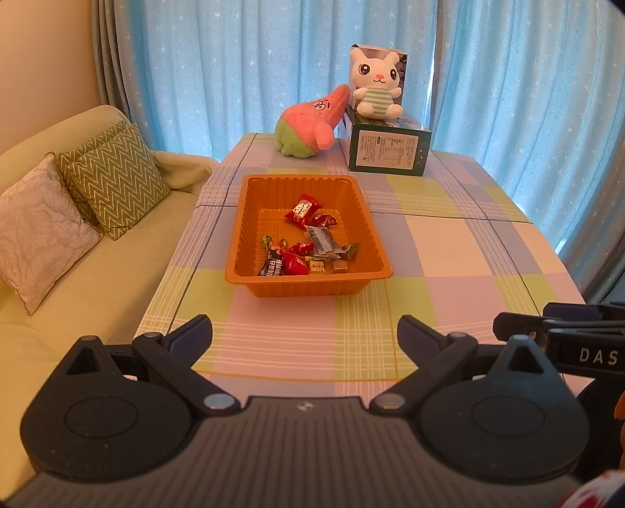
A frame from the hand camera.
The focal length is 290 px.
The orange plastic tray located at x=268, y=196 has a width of 21 cm.
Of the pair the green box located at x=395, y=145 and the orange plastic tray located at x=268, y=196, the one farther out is the green box.
